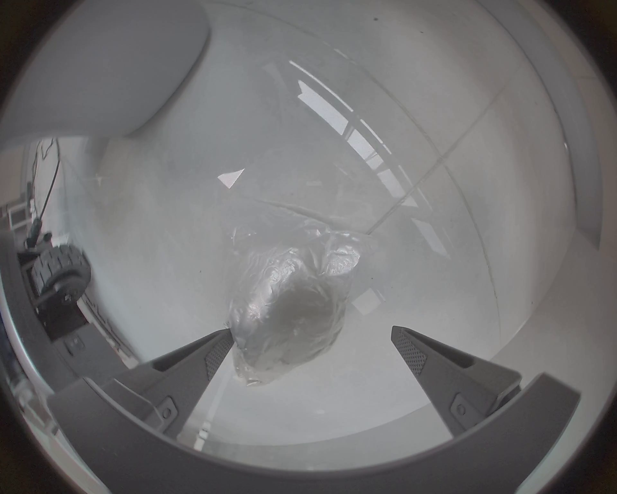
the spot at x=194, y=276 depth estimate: 15.5 cm
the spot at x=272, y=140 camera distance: 11.6 cm
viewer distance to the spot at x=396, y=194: 12.7 cm
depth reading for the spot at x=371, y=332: 17.2 cm
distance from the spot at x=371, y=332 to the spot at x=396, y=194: 14.9 cm
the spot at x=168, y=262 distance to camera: 15.1 cm
